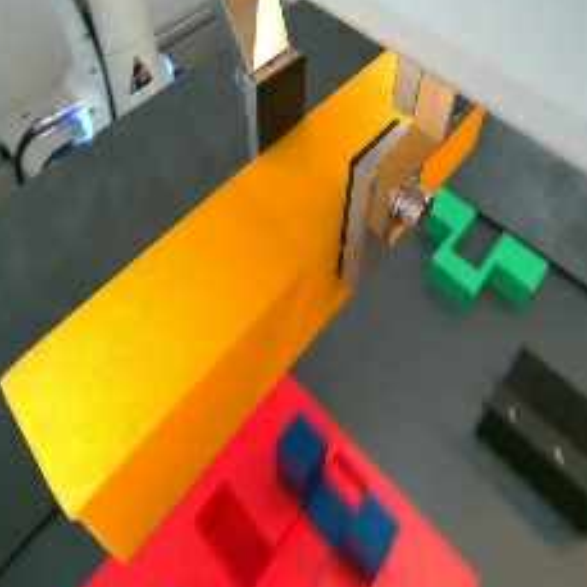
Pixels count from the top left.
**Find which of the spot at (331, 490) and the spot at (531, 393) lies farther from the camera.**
spot at (531, 393)

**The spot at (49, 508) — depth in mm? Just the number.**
380

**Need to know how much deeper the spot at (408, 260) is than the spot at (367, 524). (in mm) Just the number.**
261

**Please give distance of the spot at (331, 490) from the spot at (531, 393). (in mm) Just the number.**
243

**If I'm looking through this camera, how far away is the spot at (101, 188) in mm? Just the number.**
405

